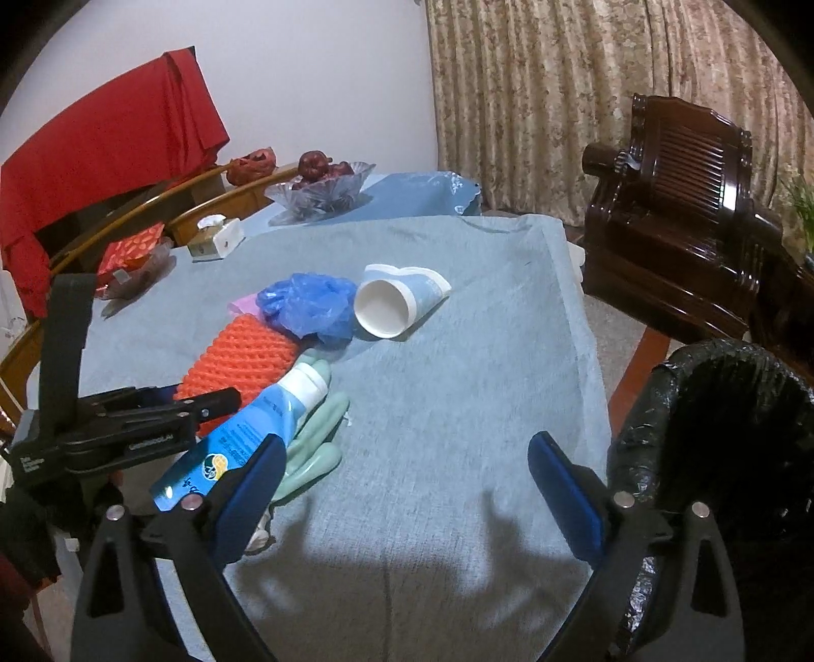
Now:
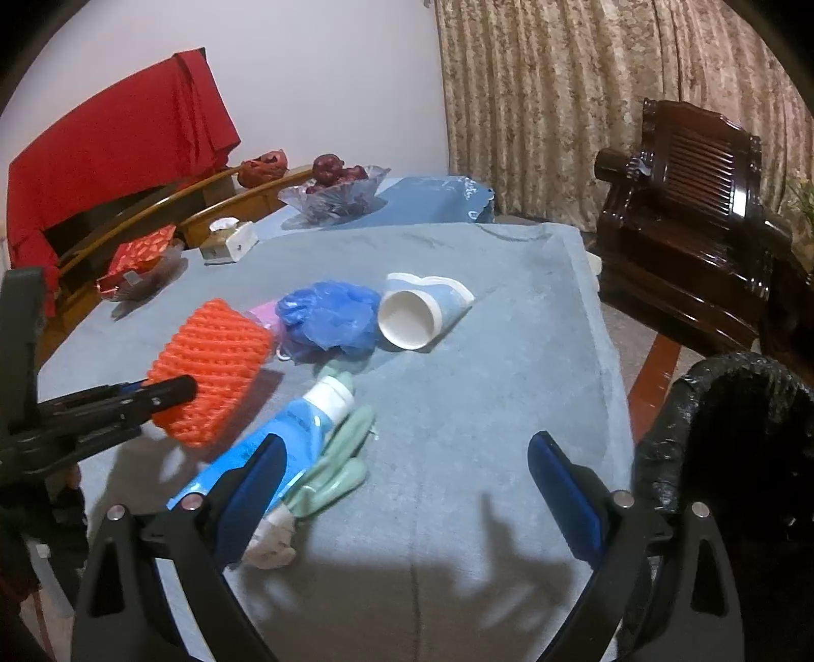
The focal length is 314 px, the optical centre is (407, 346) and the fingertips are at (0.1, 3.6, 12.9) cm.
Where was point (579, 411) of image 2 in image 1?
[553, 398]
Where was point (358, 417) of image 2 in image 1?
[332, 403]
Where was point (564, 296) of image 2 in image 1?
[542, 285]
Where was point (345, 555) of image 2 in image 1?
[317, 539]
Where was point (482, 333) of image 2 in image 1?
[458, 323]
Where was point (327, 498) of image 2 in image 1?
[300, 482]
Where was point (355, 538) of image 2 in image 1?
[328, 522]
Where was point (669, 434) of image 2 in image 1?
[647, 418]
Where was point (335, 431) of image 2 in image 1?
[308, 416]
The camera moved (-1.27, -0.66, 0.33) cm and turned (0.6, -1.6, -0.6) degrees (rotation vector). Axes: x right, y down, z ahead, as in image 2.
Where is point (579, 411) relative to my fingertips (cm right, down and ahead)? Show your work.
Match in image 1: (553, 398)
Lens distortion: too large to triangulate
Depth by eye ≈ 18.2 cm
Right of the camera ≈ 11.4 cm
Down from the camera ≈ 4.3 cm
From the fingertips = (right, down, depth) − fingertips = (11.4, 4.3, 18.2) − (0.1, 3.6, 12.9) = (11.3, 0.7, 5.3) cm
Is that point where the fingertips would close? no
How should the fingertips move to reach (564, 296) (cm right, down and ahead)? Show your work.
Match in image 1: (542, 285)
Lens distortion: too large to triangulate
Depth by eye ≈ 27.0 cm
Right of the camera ≈ 15.0 cm
Down from the camera ≈ -4.8 cm
From the fingertips = (right, down, depth) − fingertips = (15.0, -4.8, 27.0) − (0.1, 3.6, 12.9) = (14.9, -8.4, 14.1) cm
Is that point where the fingertips would close? no
